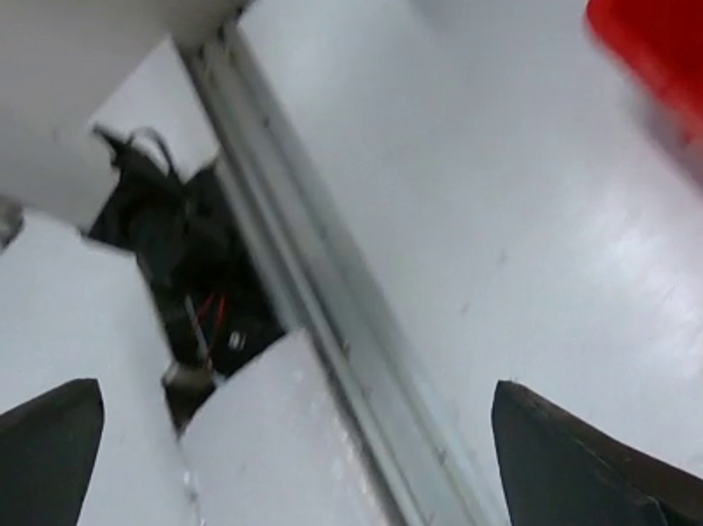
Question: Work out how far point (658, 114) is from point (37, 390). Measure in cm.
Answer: Just about 60.5 centimetres.

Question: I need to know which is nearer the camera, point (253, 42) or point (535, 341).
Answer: Point (535, 341), by the look of it.

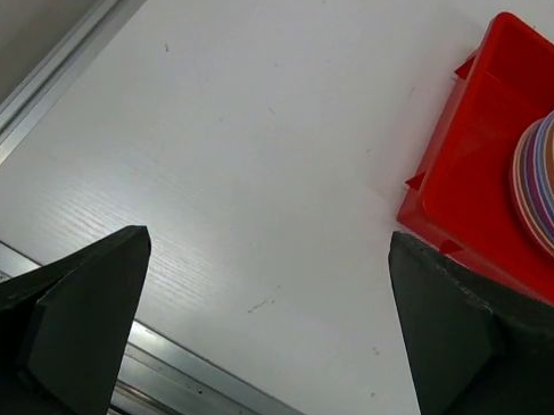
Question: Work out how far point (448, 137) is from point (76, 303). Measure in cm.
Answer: Just about 40.2 centimetres.

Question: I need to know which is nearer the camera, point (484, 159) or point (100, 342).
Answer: Point (100, 342), by the look of it.

